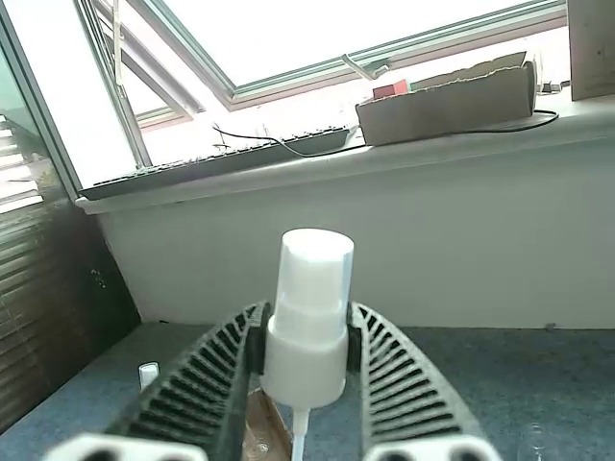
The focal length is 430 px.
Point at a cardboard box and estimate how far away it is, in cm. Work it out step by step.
Location: (494, 91)
Edge pixels: (359, 121), (535, 81)
Apparent size = sqrt((535 - 359)**2 + (121 - 81)**2) = 180 px
Actual size ~ 17.4 cm
Distance from the camera = focal length * actual size / apparent size = 430 * 17.4 / 180 = 41.6 cm
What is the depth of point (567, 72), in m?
0.512
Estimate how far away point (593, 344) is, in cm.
49.0
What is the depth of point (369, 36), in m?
0.844
